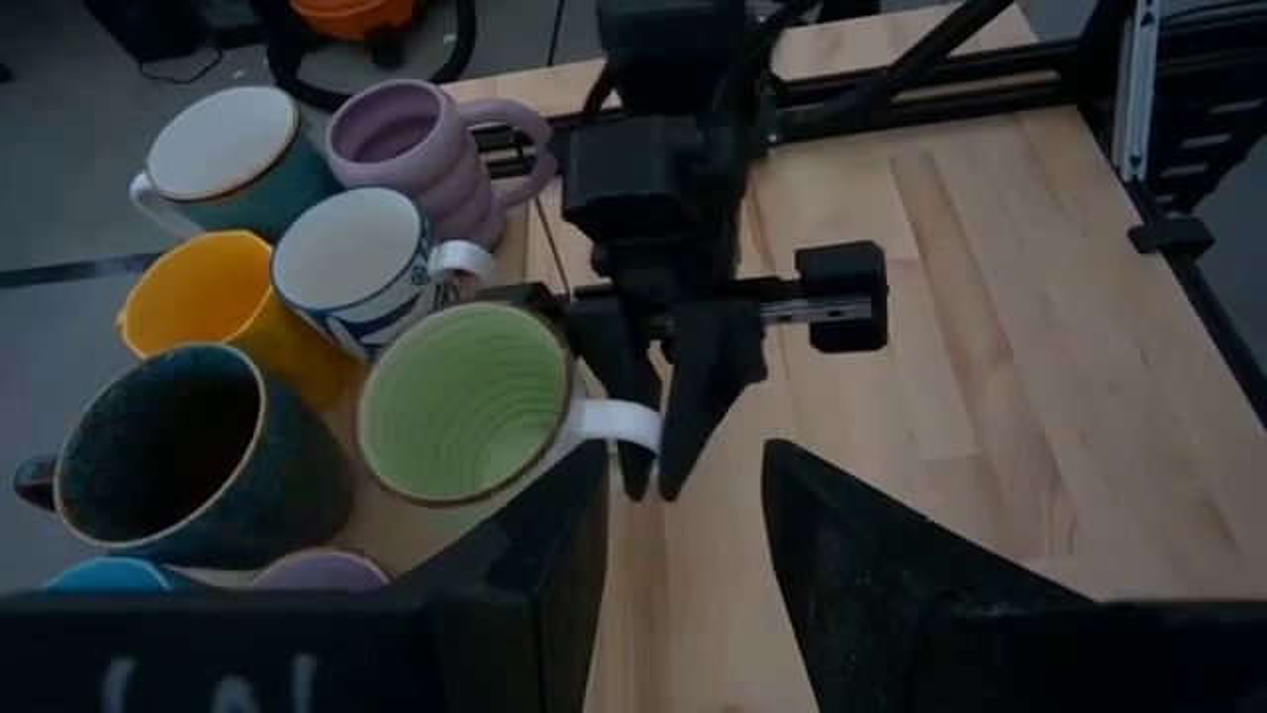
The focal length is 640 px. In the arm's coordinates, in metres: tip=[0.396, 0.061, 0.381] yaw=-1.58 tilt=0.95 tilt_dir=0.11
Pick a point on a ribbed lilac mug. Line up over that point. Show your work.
Ribbed lilac mug: pixel (371, 131)
Spot straight below the gripper: (753, 707)
Gap right in the picture ≈ -0.201 m
Gap up in the picture ≈ 0.299 m
Picture right, in the arm's axes = (cos(yaw), sin(yaw)) = (cos(-1.58), sin(-1.58)) = (-0.009, -1.000)
Picture up, in the arm's axes = (-sin(yaw), cos(yaw)) = (1.000, -0.009)
Move = gap right * picture right + gap up * picture up = -0.201 * (-0.009, -1.000) + 0.299 * (1.000, -0.009) = (0.301, 0.198) m
New position = tip + move = (0.396, 0.061) + (0.301, 0.198) = (0.697, 0.259) m
Length of the move = sqrt(0.301^2 + 0.198^2) = 0.360 m
Lined up to begin with (within 0.02 m)? 0.360 >= 0.02, so no
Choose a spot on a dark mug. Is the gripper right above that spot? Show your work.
Dark mug: pixel (200, 476)
Spot straight below the gripper: (753, 707)
Gap right in the picture ≈ -0.277 m
Gap up in the picture ≈ 0.093 m
Picture right, in the arm's axes = (cos(yaw), sin(yaw)) = (cos(-1.58), sin(-1.58)) = (-0.009, -1.000)
Picture up, in the arm's axes = (-sin(yaw), cos(yaw)) = (1.000, -0.009)
Move = gap right * picture right + gap up * picture up = -0.277 * (-0.009, -1.000) + 0.093 * (1.000, -0.009) = (0.095, 0.276) m
New position = tip + move = (0.396, 0.061) + (0.095, 0.276) = (0.491, 0.337) m
Length of the move = sqrt(0.095^2 + 0.276^2) = 0.292 m
Lined up (within 0.02 m)? 0.292 >= 0.02, so no
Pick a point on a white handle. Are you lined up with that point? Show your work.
White handle: pixel (161, 210)
Spot straight below the gripper: (753, 707)
Gap right in the picture ≈ -0.331 m
Gap up in the picture ≈ 0.253 m
Picture right, in the arm's axes = (cos(yaw), sin(yaw)) = (cos(-1.58), sin(-1.58)) = (-0.009, -1.000)
Picture up, in the arm's axes = (-sin(yaw), cos(yaw)) = (1.000, -0.009)
Move = gap right * picture right + gap up * picture up = -0.331 * (-0.009, -1.000) + 0.253 * (1.000, -0.009) = (0.256, 0.329) m
New position = tip + move = (0.396, 0.061) + (0.256, 0.329) = (0.652, 0.390) m
Length of the move = sqrt(0.256^2 + 0.329^2) = 0.417 m
Lined up (within 0.02 m)? 0.417 >= 0.02, so no
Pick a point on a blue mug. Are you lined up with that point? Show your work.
Blue mug: pixel (234, 175)
Spot straight below the gripper: (753, 707)
Gap right in the picture ≈ -0.255 m
Gap up in the picture ≈ 0.241 m
Picture right, in the arm's axes = (cos(yaw), sin(yaw)) = (cos(-1.58), sin(-1.58)) = (-0.009, -1.000)
Picture up, in the arm's axes = (-sin(yaw), cos(yaw)) = (1.000, -0.009)
Move = gap right * picture right + gap up * picture up = -0.255 * (-0.009, -1.000) + 0.241 * (1.000, -0.009) = (0.243, 0.253) m
New position = tip + move = (0.396, 0.061) + (0.243, 0.253) = (0.639, 0.314) m
Length of the move = sqrt(0.243^2 + 0.253^2) = 0.351 m
Lined up (within 0.02 m)? 0.351 >= 0.02, so no
